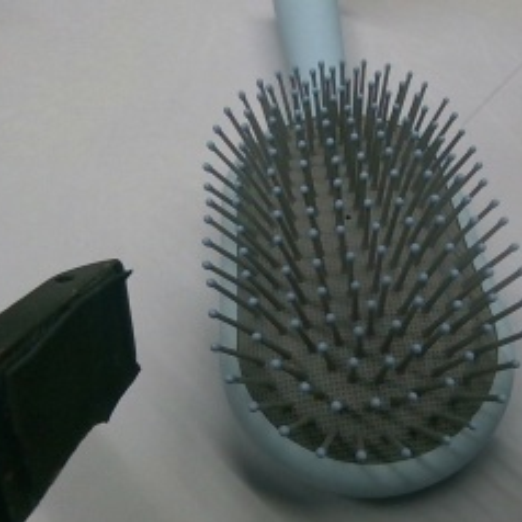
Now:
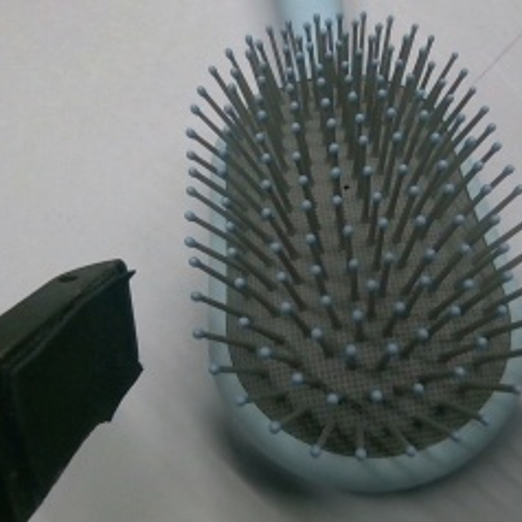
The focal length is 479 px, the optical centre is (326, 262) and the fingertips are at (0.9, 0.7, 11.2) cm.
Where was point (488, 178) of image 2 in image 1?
[475, 211]
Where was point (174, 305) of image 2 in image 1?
[186, 324]
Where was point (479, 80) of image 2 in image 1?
[468, 122]
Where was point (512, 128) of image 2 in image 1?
[499, 165]
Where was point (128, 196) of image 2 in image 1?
[143, 222]
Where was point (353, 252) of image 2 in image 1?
[355, 276]
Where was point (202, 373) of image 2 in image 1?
[214, 388]
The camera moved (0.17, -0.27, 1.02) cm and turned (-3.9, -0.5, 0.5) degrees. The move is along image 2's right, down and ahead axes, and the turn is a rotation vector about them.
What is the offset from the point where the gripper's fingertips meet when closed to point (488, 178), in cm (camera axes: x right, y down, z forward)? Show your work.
In image 1: (475, 211)
Lens distortion: small
Without the rotation = (475, 211) rotated by (3.9, 0.5, -0.5) degrees = (480, 176)
Shift in x = 480 - 488 = -8 px, too small to triangulate
Depth by eye ≈ 14.5 cm
Right of the camera = (x - centre x) · depth / focal length = (488 - 326) · 14.5 / 479 = 4.9 cm
Down from the camera = (y - centre y) · depth / focal length = (178 - 262) · 14.5 / 479 = -2.5 cm
From the fingertips = (right, down, depth) - fingertips = (4.9, -2.5, 14.5) - (0.9, 0.7, 11.2) = (4.0, -3.2, 3.3) cm
Would the fingertips close on that exact spot? no
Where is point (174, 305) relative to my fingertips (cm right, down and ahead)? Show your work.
In image 1: (186, 324)
Lens distortion: small
Without the rotation = (186, 324) rotated by (3.9, 0.5, -0.5) degrees = (192, 292)
Shift in x = 192 - 174 = 18 px
Pixels from centre = 192 - 326 = -134 px
Depth = (focal length · move right - pixels from centre · move ahead) / shift = (479 · 0.17 - (-134) · 1.02) / 18 = (81.43 - (-136.68)) / 18 = 218.11 / 18 = 12.1 cm
Right of the camera = (x - centre x) · depth / focal length = (174 - 326) · 12.1 / 479 = -3.8 cm
Down from the camera = (y - centre y) · depth / focal length = (305 - 262) · 12.1 / 479 = 1.1 cm
From the fingertips = (right, down, depth) - fingertips = (-3.8, 1.1, 12.1) - (0.9, 0.7, 11.2) = (-4.7, 0.4, 0.9) cm
Would the fingertips close on that exact spot? maybe
